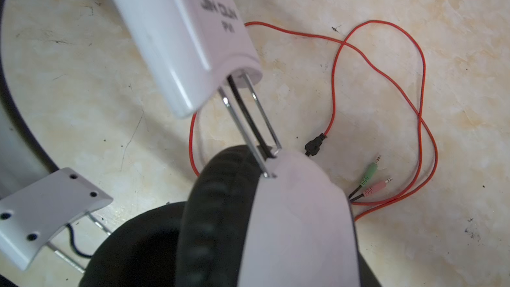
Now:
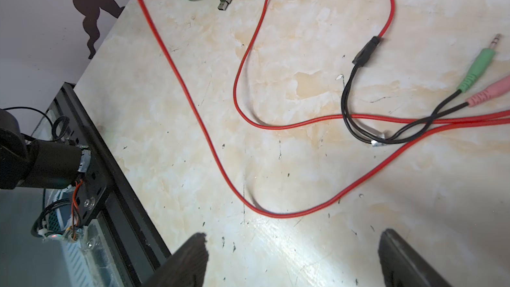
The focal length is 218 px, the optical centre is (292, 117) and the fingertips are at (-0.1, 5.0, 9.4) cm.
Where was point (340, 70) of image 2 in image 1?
[293, 149]
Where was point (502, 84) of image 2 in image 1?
[377, 186]
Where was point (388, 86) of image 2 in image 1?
[325, 172]
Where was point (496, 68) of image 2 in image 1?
[376, 174]
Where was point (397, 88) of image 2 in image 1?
[329, 174]
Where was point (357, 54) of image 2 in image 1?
[309, 143]
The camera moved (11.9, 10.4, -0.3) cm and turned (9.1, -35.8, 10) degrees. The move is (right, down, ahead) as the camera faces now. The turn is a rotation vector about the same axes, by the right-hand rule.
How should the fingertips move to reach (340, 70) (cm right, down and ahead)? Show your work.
Match in image 1: (293, 149)
Lens distortion: small
With the camera's turn undone = (293, 149) rotated by (-9.1, 35.8, -10) degrees = (466, 184)
Shift in x = 466 - 340 = 126 px
Pixels from centre = 466 - 292 = 174 px
Depth = (focal length * move right - pixels from centre * move ahead) / shift = (218 * 11.9 - 174 * (-0.3)) / 126 = (2594.2 - (-52.2)) / 126 = 2646.4 / 126 = 21.0 cm
Right of the camera ~ 4.7 cm
Down from the camera ~ -4.3 cm
From the fingertips = (right, down, depth) - fingertips = (4.7, -4.3, 21.0) - (-0.1, 5.0, 9.4) = (4.8, -9.3, 11.6) cm
Between the fingers? no
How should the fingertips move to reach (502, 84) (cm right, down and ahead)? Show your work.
Match in image 1: (377, 186)
Lens distortion: small
With the camera's turn undone = (377, 186) rotated by (-9.1, 35.8, -10) degrees = (689, 253)
Shift in x = 689 - 502 = 187 px
Pixels from centre = 689 - 292 = 397 px
Depth = (focal length * move right - pixels from centre * move ahead) / shift = (218 * 11.9 - 397 * (-0.3)) / 187 = (2594.2 - (-119.1)) / 187 = 2713.3 / 187 = 14.5 cm
Right of the camera = (x - centre x) * depth / focal length = (502 - 292) * 14.5 / 218 = 14.0 cm
Down from the camera = (y - centre y) * depth / focal length = (84 - 117) * 14.5 / 218 = -2.2 cm
From the fingertips = (right, down, depth) - fingertips = (14.0, -2.2, 14.5) - (-0.1, 5.0, 9.4) = (14.1, -7.2, 5.1) cm
Between the fingers? no
